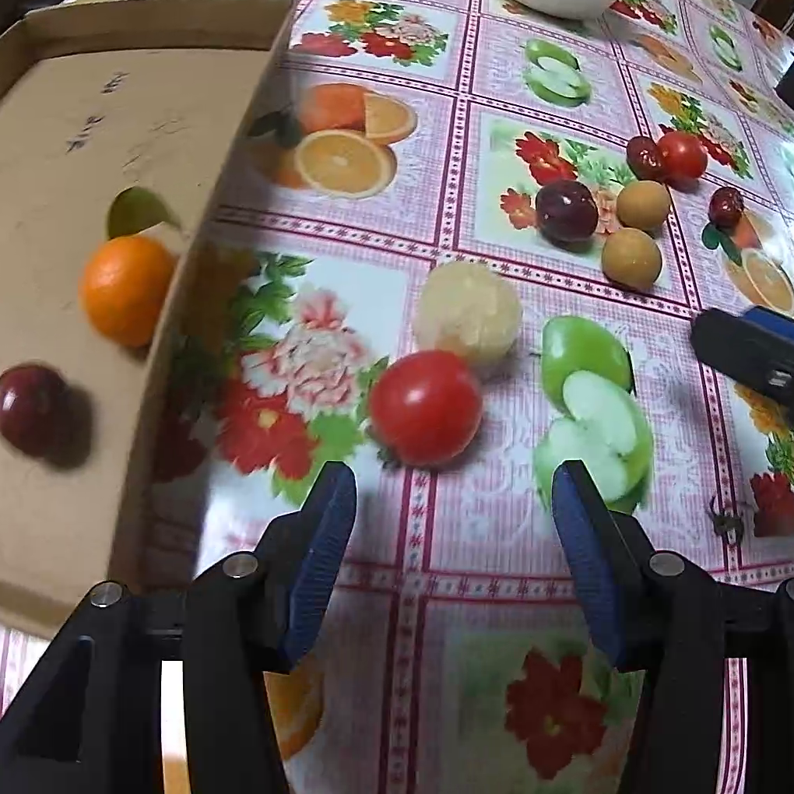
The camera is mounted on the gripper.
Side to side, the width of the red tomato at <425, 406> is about 3.1 cm.
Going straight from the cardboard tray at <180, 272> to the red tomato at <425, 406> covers 7.7 cm.
